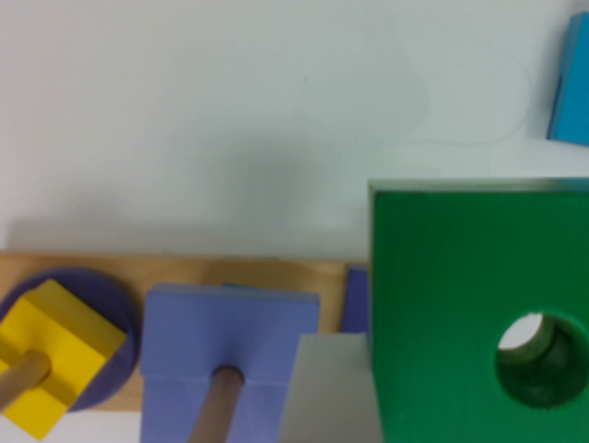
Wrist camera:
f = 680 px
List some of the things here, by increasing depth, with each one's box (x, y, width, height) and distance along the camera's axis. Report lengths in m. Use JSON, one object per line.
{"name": "blue block", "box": [142, 284, 177, 159], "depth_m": 0.304}
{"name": "yellow block", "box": [0, 279, 126, 160], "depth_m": 0.324}
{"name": "purple round disc", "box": [0, 266, 140, 146], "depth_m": 0.355}
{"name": "blue block", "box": [341, 266, 29, 68], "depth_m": 0.360}
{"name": "wooden peg board", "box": [0, 255, 348, 157], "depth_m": 0.374}

